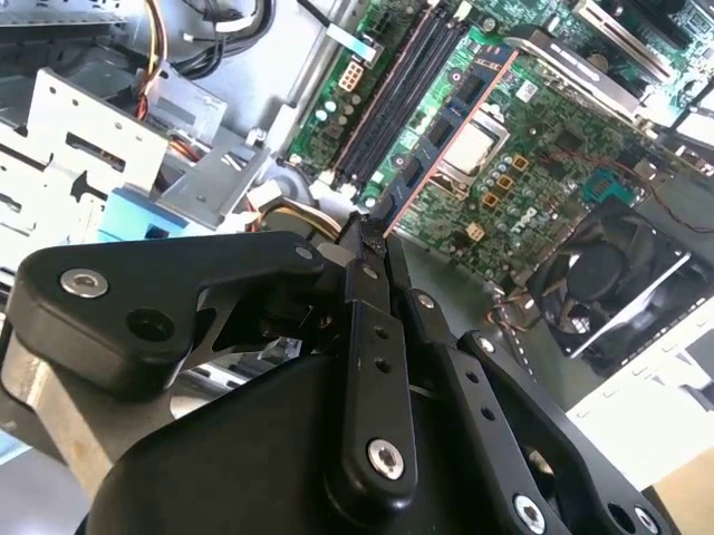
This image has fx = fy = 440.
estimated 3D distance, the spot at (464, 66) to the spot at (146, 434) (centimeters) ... 33.0
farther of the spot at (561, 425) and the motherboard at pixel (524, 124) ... motherboard at pixel (524, 124)
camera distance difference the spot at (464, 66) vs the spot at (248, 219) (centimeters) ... 4.9
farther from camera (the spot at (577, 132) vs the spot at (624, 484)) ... spot at (577, 132)
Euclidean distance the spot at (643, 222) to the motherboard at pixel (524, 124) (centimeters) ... 11.6
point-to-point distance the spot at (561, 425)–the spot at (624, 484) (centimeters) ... 1.5
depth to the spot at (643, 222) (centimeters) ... 28.0
